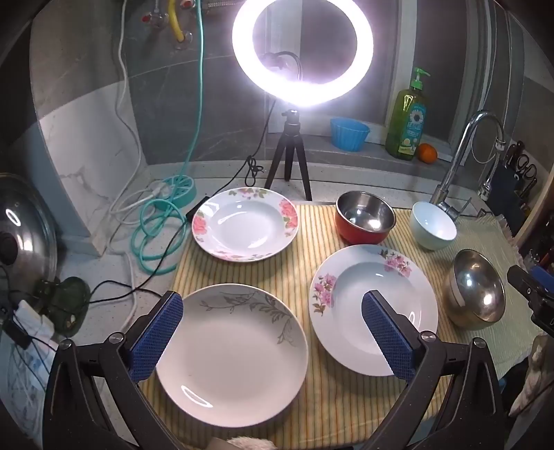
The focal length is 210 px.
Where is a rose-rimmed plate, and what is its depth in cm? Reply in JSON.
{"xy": [243, 224], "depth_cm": 37.3}
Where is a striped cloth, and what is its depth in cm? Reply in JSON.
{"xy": [339, 405], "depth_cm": 17.3}
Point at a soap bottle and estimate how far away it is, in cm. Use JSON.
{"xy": [408, 111], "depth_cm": 40.4}
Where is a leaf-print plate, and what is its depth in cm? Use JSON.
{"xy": [233, 363], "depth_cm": 21.3}
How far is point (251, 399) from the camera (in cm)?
18.1
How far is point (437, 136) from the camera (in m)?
0.571
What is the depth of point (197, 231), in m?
0.321
